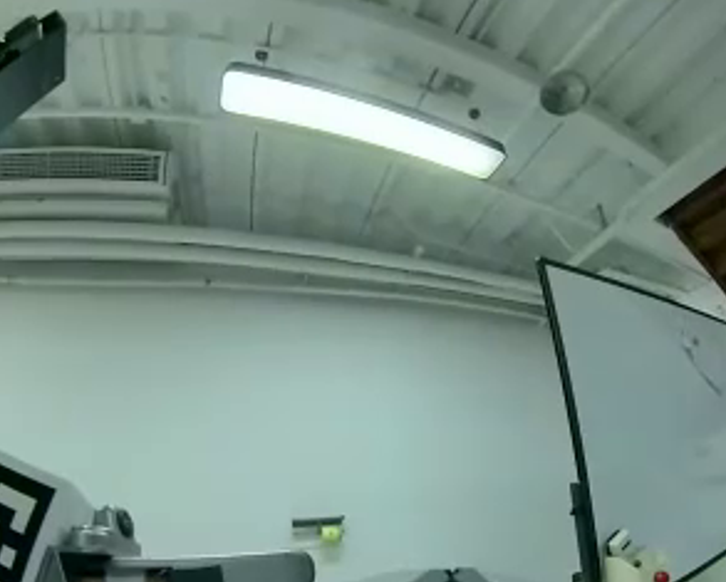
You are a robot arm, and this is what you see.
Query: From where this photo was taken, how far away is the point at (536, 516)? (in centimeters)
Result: 211.0 centimeters.
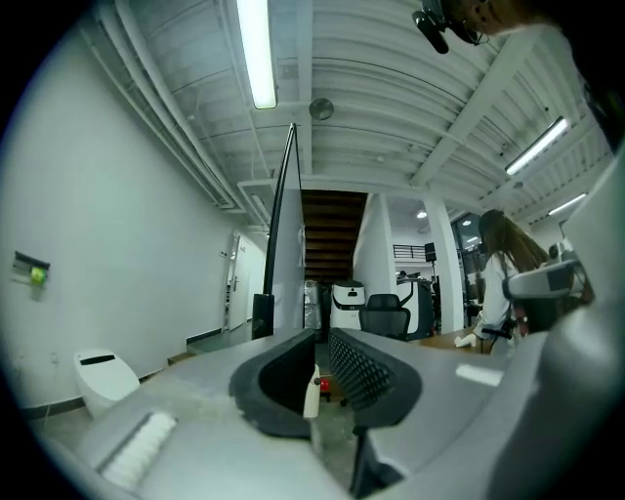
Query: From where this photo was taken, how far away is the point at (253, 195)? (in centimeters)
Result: 217.8 centimeters.
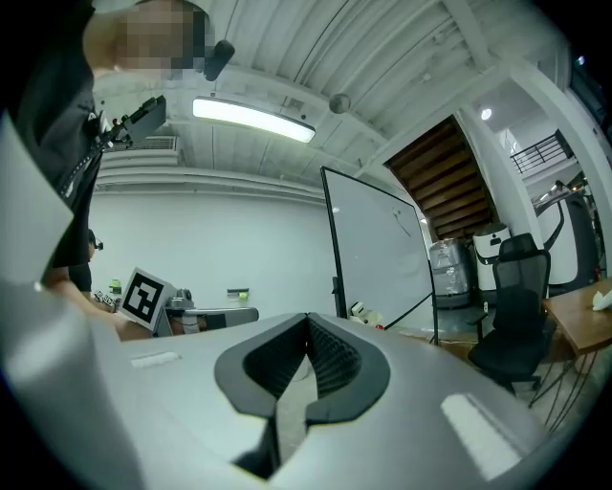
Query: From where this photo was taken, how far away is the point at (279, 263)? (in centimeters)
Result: 219.5 centimeters.
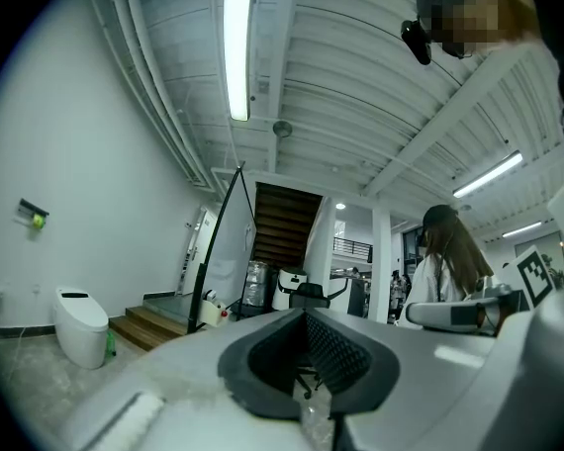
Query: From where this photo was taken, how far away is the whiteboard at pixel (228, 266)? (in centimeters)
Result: 96.8 centimeters.
